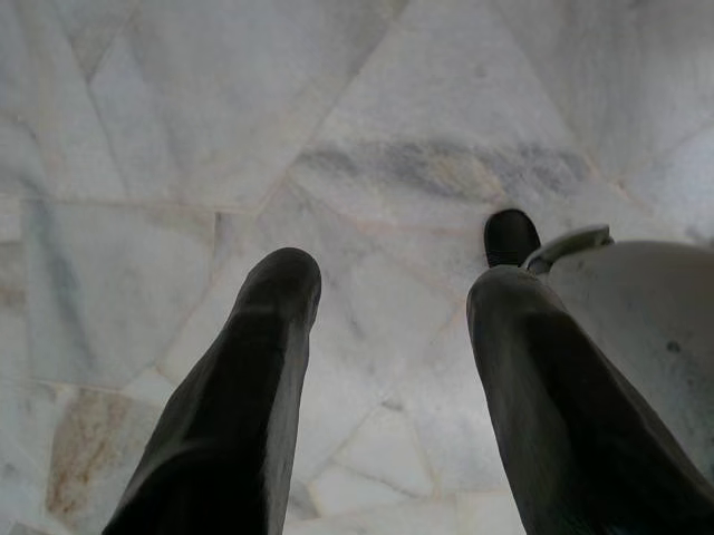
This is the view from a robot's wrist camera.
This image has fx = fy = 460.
Comparing the point at (639,42) and the point at (58,328), the smaller distance from the camera belongs to the point at (639,42).
Comparing the point at (326,71) with the point at (142,382), the nearer to the camera is the point at (326,71).
From the viewpoint of this photo, the point at (123,408) is 0.775 m away.
The real-world distance between the point at (58,328) and the point at (142,382) is approximately 0.173 m.
The image puts the point at (115,272) at a depth of 0.730 m.
